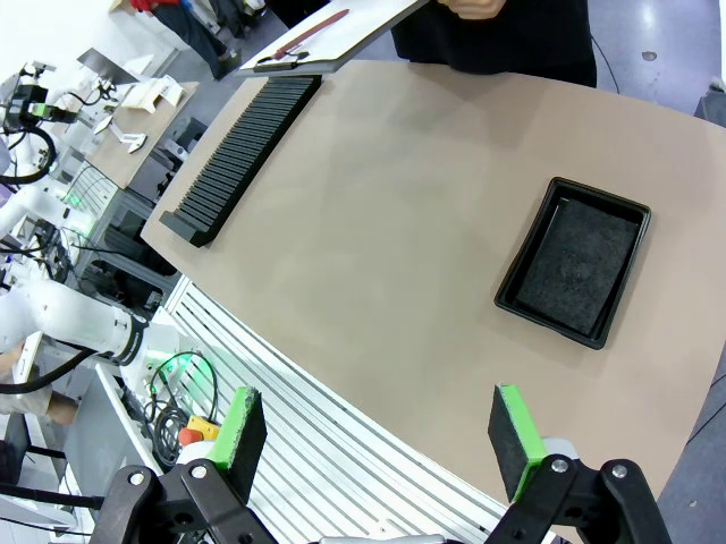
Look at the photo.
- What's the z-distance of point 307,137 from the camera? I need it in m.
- 0.790 m
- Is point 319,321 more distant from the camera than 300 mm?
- yes
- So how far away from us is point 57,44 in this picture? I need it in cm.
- 278.9 cm
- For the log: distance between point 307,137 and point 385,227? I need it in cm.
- 31.0 cm
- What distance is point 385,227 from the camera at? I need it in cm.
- 61.2 cm
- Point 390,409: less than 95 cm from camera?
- yes
